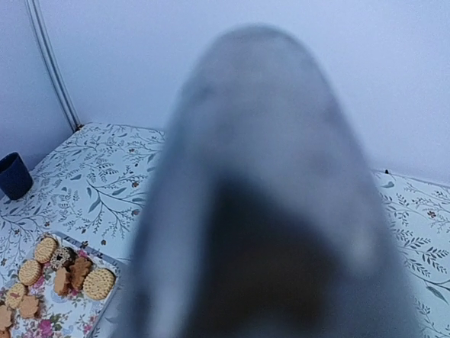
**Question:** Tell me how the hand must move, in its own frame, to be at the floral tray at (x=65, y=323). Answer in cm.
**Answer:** 24.3 centimeters left, 19.4 centimeters down, 8.8 centimeters forward.

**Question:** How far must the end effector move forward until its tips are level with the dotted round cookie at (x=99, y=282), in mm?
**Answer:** 147 millimeters.

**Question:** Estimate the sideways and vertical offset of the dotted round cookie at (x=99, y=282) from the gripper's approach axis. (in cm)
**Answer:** 19.7 centimeters left, 16.1 centimeters down.

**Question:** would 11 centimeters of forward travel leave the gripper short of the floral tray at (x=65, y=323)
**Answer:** No.

